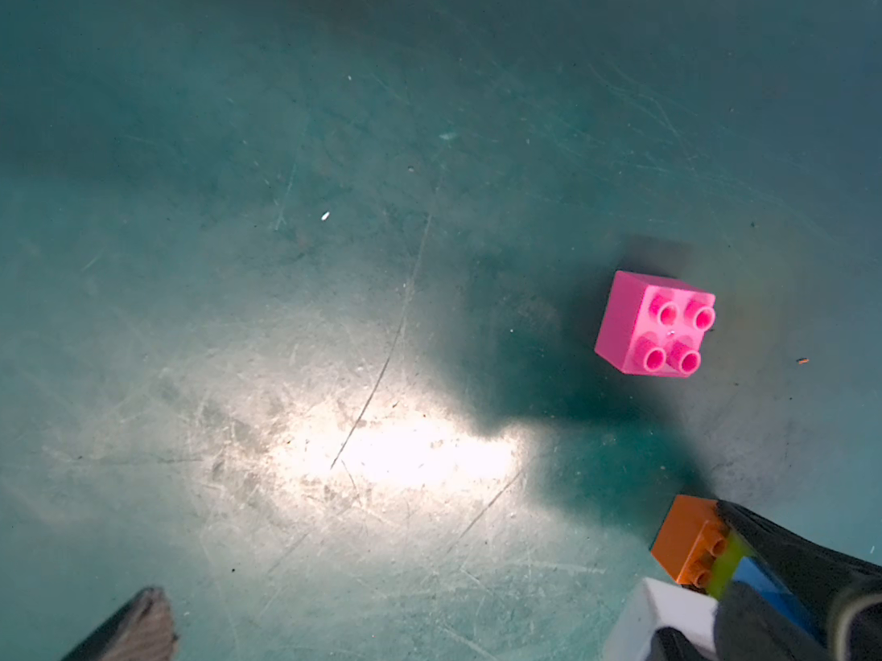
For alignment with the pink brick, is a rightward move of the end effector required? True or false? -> true
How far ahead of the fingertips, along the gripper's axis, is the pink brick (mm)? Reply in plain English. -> Looks like 101 mm.
